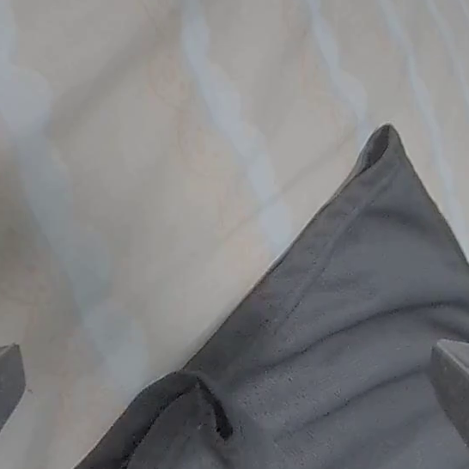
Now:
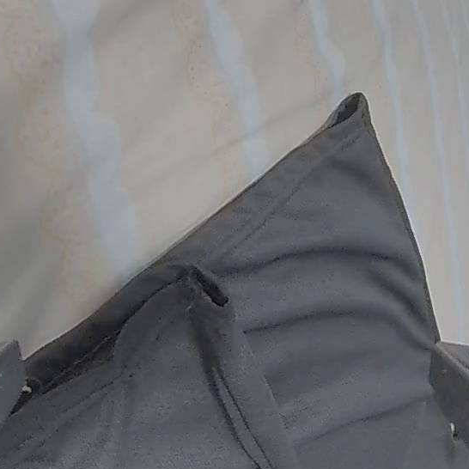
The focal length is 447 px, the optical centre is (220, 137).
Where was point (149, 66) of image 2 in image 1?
[130, 151]
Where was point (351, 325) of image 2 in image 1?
[415, 385]
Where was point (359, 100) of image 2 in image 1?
[389, 133]
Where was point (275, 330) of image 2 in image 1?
[326, 417]
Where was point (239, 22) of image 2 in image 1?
[233, 75]
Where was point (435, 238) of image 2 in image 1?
out of view
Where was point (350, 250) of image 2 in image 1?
[403, 306]
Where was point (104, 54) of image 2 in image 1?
[71, 150]
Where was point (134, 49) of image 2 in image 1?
[107, 135]
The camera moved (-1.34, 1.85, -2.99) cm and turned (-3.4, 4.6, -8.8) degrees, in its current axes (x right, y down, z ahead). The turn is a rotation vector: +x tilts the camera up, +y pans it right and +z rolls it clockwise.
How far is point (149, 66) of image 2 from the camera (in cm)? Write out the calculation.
Same point in image 1: (130, 151)
Lens distortion: small
Corrected for the turn = (130, 151) rotated by (3.4, -4.6, 8.8) degrees = (93, 108)
Disparity in x = 93 − 149 = -56 px
Pixels from centre = 93 − 220 = -127 px
Depth = (focal length × move right − pixels from centre × move ahead) / disparity = (447 × (-1.34) − (-127) × (-2.99)) / (-56) = (-598.98 − 379.73) / (-56) = -978.71 / (-56) = 17.5 cm
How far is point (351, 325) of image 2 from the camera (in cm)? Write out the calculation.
Same point in image 1: (415, 385)
Lens distortion: too large to triangulate
Depth by eye ≈ 25.1 cm
